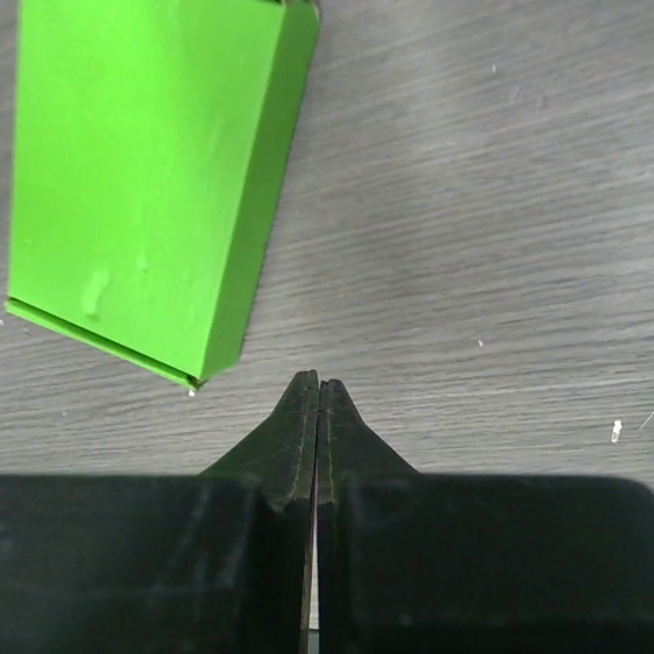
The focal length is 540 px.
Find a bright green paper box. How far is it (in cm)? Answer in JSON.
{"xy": [157, 105], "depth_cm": 15.3}
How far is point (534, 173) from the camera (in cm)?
15.6
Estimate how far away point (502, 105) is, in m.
0.153
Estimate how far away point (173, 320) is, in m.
0.177
